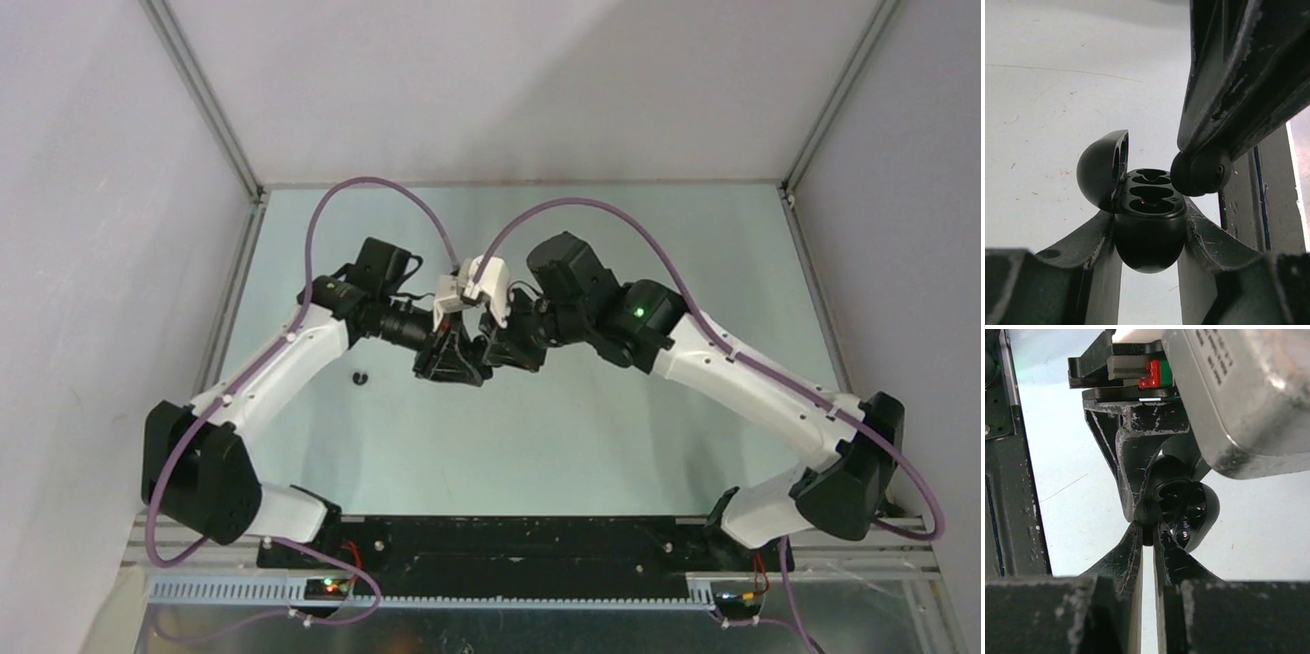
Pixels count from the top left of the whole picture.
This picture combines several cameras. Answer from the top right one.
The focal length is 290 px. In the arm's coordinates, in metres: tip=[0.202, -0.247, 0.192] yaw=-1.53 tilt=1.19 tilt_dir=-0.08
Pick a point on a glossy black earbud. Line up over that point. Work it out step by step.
Glossy black earbud: pixel (1202, 172)
Going straight down, the gripper lands at: (1152, 200)
Gap right in the picture ≈ 0.000 m
Gap up in the picture ≈ -0.001 m
Picture right, in the arm's axes = (cos(yaw), sin(yaw)) = (cos(-1.53), sin(-1.53)) = (0.041, -0.999)
Picture up, in the arm's axes = (-sin(yaw), cos(yaw)) = (0.999, 0.041)
Move = gap right * picture right + gap up * picture up = 0.000 * (0.041, -0.999) + (-0.001) * (0.999, 0.041) = (-0.001, 0.000) m
New position = tip + move = (0.202, -0.247) + (-0.001, 0.000) = (0.201, -0.247) m
Length of the move = sqrt((-0.001)^2 + 0.000^2) = 0.001 m
Already lined up (within 0.02 m)? 0.001 < 0.02, so yes
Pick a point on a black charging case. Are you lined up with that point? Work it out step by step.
Black charging case: pixel (1150, 240)
Going straight down, the gripper lands at: (1152, 200)
Gap right in the picture ≈ -0.016 m
Gap up in the picture ≈ -0.022 m
Picture right, in the arm's axes = (cos(yaw), sin(yaw)) = (cos(-1.53), sin(-1.53)) = (0.041, -0.999)
Picture up, in the arm's axes = (-sin(yaw), cos(yaw)) = (0.999, 0.041)
Move = gap right * picture right + gap up * picture up = -0.016 * (0.041, -0.999) + (-0.022) * (0.999, 0.041) = (-0.023, 0.015) m
New position = tip + move = (0.202, -0.247) + (-0.023, 0.015) = (0.179, -0.232) m
Length of the move = sqrt((-0.023)^2 + 0.015^2) = 0.027 m
Lined up (within 0.02 m)? 0.027 >= 0.02, so no
